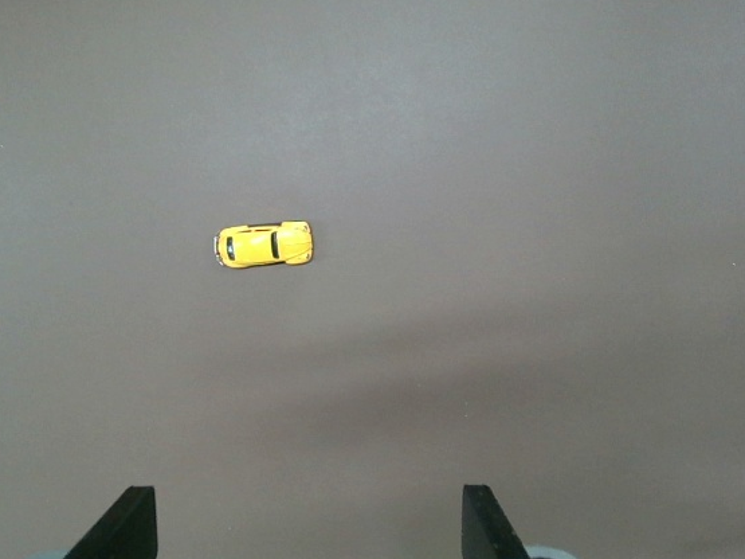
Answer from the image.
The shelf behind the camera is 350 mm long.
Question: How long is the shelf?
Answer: 350 mm

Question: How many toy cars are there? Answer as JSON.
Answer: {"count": 1}

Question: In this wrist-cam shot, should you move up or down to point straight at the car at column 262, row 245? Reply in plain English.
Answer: In the camera picture, the jaws need to travel toward the car at column 262, row 245 by going up.

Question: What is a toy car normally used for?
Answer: It is normally used for play or for collecting.

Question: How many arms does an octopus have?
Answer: Eight arms

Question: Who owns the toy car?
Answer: Can't tell from the photo

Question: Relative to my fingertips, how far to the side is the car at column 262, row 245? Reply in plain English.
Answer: Laterally, the car at column 262, row 245 lies away from the gripper tips by 0.078 m to the left.

